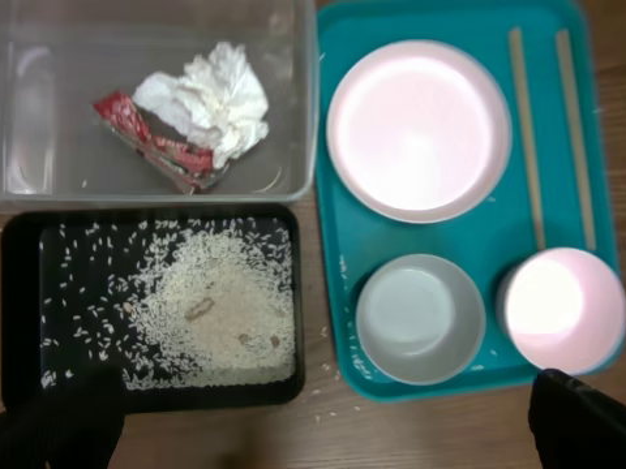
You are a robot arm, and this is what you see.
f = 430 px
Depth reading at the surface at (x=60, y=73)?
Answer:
43.0 cm
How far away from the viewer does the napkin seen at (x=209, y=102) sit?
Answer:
38.8 cm
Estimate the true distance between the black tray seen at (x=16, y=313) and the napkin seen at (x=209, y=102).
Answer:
26.1 cm
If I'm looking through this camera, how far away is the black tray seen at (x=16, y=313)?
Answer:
39.4 cm
